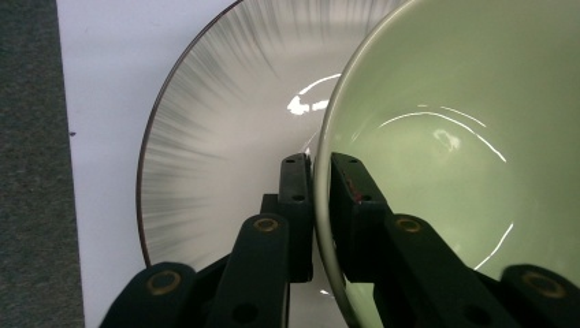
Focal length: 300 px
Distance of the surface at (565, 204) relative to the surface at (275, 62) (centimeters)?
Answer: Approximately 13 cm
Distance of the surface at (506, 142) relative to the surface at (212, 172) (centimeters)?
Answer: Approximately 13 cm
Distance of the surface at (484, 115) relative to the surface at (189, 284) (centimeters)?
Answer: Approximately 13 cm
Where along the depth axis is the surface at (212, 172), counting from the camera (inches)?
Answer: Approximately 5 in
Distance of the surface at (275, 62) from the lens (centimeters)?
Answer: Approximately 13 cm
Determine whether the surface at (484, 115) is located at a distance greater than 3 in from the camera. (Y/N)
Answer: Y
